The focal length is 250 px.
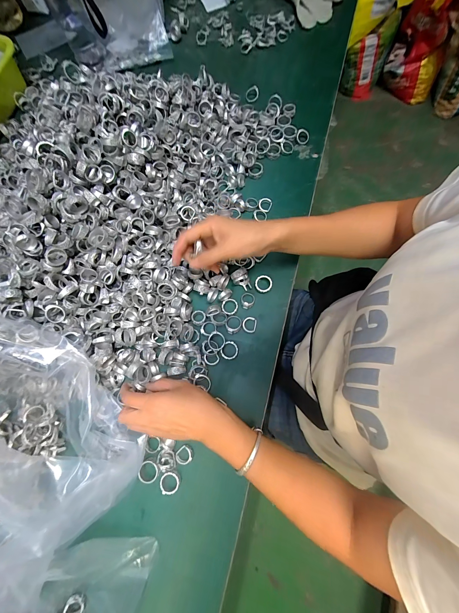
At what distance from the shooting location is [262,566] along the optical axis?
0.923m

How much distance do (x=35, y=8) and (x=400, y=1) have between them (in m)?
1.492

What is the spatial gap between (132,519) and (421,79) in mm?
2020

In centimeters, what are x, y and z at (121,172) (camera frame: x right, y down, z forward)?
(-16.5, -20.4, 38.3)

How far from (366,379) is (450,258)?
12.1 centimetres

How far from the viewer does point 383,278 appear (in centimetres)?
25.0

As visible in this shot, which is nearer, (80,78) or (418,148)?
(80,78)

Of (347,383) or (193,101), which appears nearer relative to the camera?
(347,383)

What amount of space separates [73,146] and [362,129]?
1549mm

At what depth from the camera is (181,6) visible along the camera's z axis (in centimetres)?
57.3

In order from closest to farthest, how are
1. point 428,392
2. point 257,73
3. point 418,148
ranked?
point 428,392
point 257,73
point 418,148

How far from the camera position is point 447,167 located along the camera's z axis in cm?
127.0

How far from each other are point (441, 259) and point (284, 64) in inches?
24.23

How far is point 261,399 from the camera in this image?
0.373m

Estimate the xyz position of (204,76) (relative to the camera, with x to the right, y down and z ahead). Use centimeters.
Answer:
(-4.8, -43.8, 48.1)

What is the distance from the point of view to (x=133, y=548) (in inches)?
12.60

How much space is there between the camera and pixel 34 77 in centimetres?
53.1

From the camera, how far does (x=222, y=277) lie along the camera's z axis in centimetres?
39.3

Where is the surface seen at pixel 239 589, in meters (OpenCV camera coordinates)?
(0.037, 1.010, 0.898)

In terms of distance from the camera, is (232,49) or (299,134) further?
(232,49)

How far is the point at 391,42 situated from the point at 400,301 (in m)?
1.724

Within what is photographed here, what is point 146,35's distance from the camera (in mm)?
554

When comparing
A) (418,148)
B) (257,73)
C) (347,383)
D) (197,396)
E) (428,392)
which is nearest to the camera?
(428,392)
